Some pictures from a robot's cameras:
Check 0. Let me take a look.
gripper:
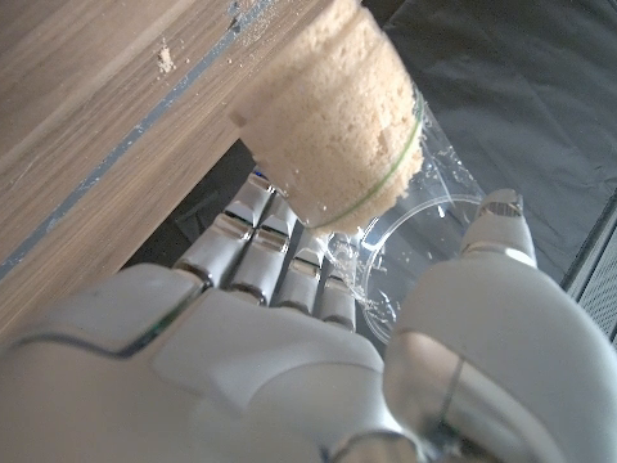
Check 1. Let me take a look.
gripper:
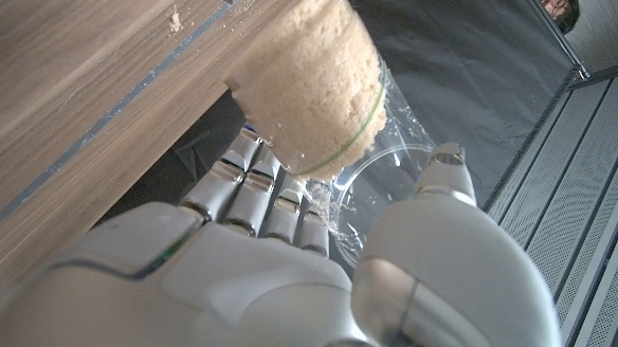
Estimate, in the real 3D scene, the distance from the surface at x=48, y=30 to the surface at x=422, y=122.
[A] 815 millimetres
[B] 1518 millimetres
A
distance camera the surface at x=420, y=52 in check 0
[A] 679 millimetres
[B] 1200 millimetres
A
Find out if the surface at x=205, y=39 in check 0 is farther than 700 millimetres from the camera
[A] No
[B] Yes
A
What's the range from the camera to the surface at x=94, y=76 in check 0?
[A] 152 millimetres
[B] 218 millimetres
B
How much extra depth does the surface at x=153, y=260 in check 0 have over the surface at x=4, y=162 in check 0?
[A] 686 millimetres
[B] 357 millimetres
B
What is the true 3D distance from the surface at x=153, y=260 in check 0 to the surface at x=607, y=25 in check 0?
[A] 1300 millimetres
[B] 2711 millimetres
A
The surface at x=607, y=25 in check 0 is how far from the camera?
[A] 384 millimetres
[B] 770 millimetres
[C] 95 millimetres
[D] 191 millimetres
B
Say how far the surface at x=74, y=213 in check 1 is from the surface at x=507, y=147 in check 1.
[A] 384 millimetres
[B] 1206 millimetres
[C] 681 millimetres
B
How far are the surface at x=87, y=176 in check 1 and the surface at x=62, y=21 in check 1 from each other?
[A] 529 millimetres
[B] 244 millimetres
B
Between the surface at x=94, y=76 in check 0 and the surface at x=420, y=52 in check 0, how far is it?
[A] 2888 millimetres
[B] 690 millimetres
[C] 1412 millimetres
B
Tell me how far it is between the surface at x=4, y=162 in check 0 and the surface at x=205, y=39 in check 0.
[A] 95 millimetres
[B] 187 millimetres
B
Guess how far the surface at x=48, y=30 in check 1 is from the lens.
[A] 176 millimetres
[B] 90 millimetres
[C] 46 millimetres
A
